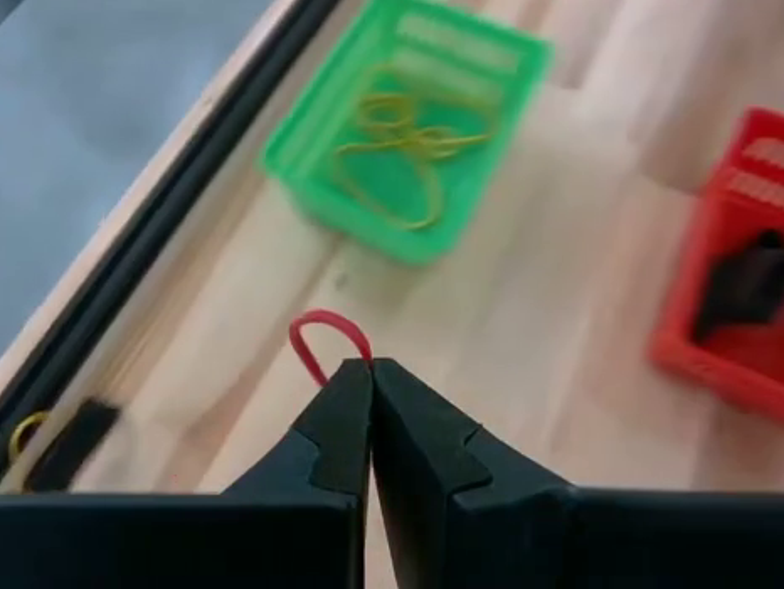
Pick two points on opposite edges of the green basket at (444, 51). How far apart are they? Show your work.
True size ≈ 11.4 cm
Edges: (318, 72), (497, 165)
Apparent size = √((497 - 318)² + (165 - 72)²) = 202 px
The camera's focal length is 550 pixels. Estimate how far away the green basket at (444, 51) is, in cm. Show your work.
Distance from the camera = focal length · true size / apparent size = 550 · 11.4 / 202 = 31.0 cm
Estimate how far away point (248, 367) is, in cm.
30.8
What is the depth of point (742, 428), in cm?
28.6
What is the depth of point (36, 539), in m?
0.04
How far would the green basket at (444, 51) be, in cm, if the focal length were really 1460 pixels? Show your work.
Distance from the camera = focal length · true size / apparent size = 1460 · 11.4 / 202 = 82.4 cm
